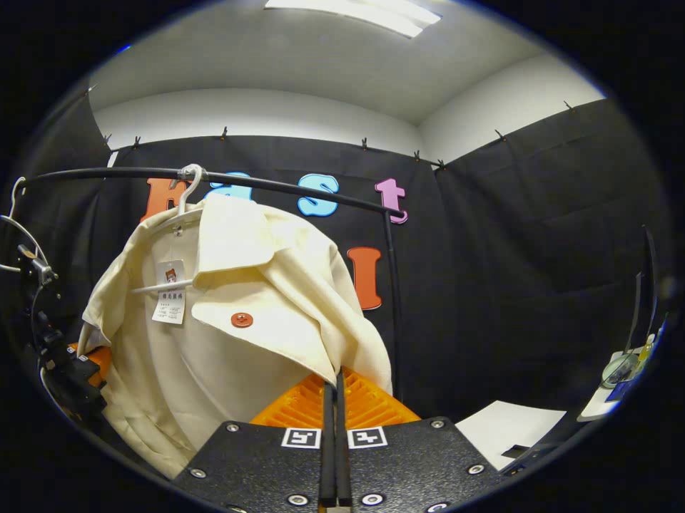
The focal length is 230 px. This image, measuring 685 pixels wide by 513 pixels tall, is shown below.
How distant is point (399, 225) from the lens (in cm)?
117.0

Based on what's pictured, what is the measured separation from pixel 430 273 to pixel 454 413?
103.1cm

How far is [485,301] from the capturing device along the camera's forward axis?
1062 millimetres

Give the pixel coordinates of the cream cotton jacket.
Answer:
(272, 313)

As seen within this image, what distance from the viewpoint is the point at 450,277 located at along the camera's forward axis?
122.4 centimetres

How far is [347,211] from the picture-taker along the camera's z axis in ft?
3.526

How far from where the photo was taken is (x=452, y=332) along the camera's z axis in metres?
1.151

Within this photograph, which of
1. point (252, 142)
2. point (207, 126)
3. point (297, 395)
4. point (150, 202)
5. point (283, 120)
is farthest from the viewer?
point (283, 120)

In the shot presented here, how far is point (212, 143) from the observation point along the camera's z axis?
929 mm

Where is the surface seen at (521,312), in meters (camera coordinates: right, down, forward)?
(0.914, 0.311, 0.862)

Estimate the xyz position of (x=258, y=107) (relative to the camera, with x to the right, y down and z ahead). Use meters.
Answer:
(-0.723, -1.527, 1.532)

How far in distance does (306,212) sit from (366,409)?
0.985m

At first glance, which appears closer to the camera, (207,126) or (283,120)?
(207,126)

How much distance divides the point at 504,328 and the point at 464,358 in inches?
12.47

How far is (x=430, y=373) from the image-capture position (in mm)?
1041

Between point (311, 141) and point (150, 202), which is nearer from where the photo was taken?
point (150, 202)

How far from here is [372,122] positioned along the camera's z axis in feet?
6.469

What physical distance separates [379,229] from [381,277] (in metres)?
0.272
